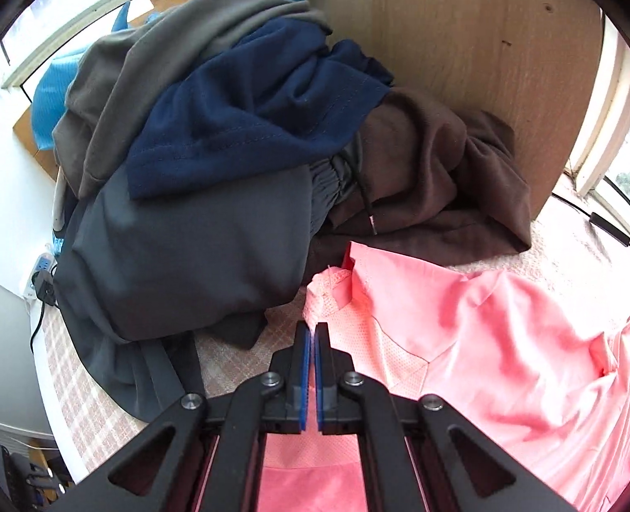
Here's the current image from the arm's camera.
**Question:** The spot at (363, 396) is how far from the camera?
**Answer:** roughly 67mm

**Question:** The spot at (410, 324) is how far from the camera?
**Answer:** roughly 145mm

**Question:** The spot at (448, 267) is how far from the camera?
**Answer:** roughly 167mm

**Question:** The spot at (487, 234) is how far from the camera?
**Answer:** roughly 162mm

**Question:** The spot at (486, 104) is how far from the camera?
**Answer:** roughly 151mm

